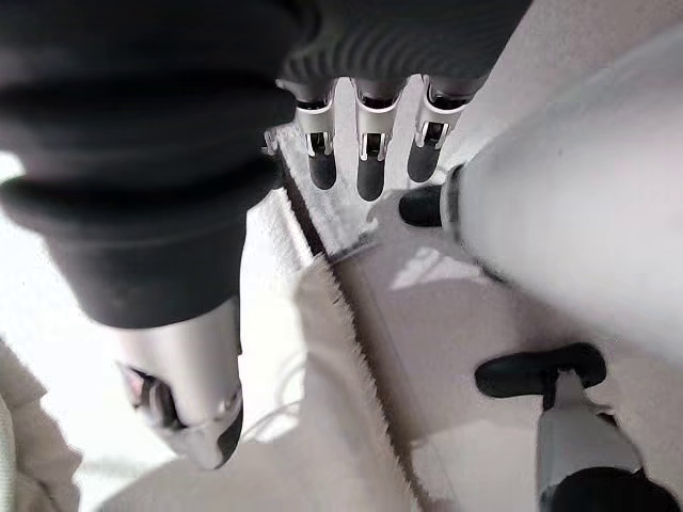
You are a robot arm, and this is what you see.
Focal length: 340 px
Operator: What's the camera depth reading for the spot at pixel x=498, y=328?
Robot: Its depth is about 0.587 metres.
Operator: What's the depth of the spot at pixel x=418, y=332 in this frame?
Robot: Its depth is about 0.595 metres.
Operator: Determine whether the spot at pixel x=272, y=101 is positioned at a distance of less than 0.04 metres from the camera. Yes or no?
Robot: No
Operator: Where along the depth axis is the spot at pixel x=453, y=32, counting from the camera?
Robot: Estimated at 0.075 metres.
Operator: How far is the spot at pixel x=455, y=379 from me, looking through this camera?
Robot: That's 0.602 metres.
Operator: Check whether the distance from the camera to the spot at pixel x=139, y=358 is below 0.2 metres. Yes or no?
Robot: Yes
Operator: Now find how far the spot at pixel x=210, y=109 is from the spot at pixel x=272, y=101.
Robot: roughly 0.015 metres
